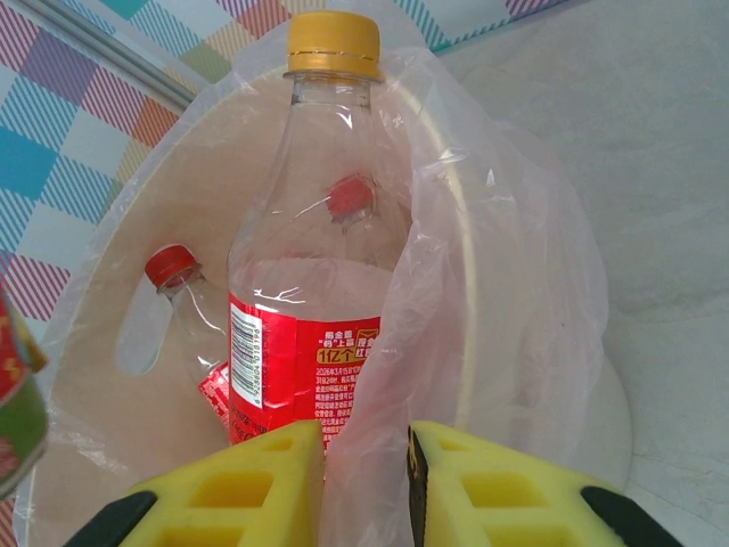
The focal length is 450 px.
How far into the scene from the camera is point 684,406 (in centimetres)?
30.8

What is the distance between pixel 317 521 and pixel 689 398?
0.328m

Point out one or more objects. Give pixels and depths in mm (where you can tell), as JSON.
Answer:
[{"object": "small red-capped bottle", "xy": [183, 299], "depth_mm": 288}, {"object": "clear plastic liner", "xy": [490, 286]}, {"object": "orange-capped bottle", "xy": [309, 228], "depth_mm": 144}]

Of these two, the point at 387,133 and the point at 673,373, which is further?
the point at 673,373

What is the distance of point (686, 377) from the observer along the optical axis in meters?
0.313

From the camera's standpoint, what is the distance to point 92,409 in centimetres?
25.4

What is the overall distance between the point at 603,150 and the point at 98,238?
1.361ft

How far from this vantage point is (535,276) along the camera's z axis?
0.108 m

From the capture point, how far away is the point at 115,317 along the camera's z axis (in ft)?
0.899

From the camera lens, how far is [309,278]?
13.9 centimetres

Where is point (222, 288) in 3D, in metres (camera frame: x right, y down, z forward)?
(-0.091, 0.009, 0.298)

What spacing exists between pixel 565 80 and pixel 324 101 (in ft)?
1.344

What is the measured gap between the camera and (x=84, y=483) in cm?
23.5

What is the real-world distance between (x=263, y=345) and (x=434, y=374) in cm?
6.5

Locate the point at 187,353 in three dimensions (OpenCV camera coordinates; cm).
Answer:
(-11.2, 5.1, 29.0)

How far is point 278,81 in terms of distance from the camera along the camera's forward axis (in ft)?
0.686

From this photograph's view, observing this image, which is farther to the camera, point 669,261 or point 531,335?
point 669,261

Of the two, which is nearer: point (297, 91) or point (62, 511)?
point (297, 91)
